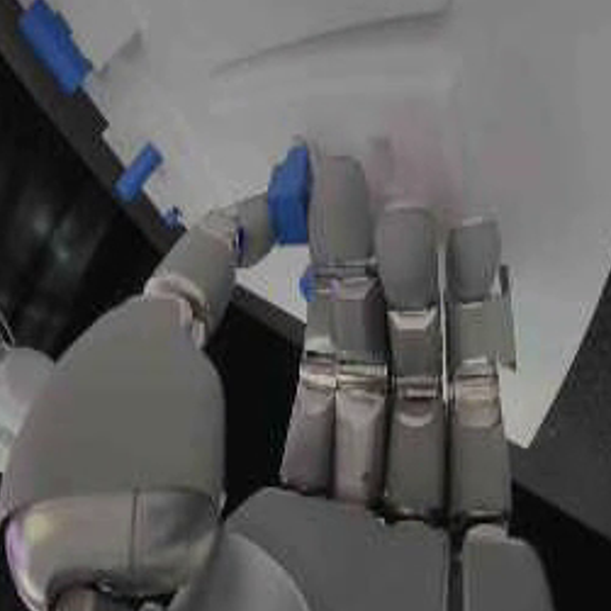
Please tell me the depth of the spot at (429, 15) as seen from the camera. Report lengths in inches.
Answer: 2.8 in
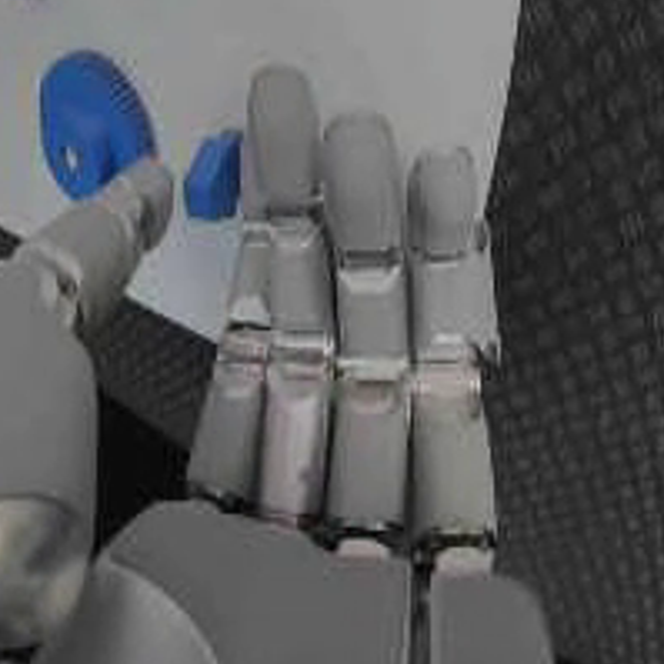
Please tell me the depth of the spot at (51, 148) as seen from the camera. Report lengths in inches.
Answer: 5.9 in
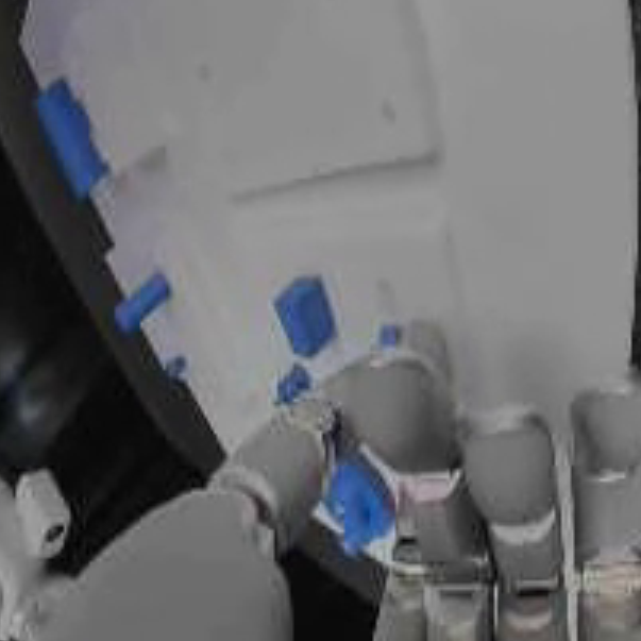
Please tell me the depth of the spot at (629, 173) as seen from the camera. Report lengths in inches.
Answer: 3.4 in
